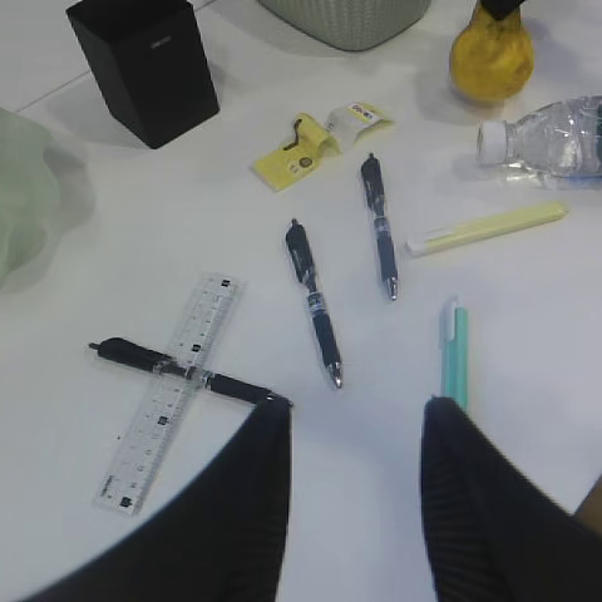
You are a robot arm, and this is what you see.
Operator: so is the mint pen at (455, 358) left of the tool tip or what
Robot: No.
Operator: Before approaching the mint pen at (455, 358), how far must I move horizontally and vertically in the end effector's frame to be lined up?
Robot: Right 6.7 cm, then down 11.5 cm.
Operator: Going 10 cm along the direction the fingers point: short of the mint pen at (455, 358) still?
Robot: Yes.
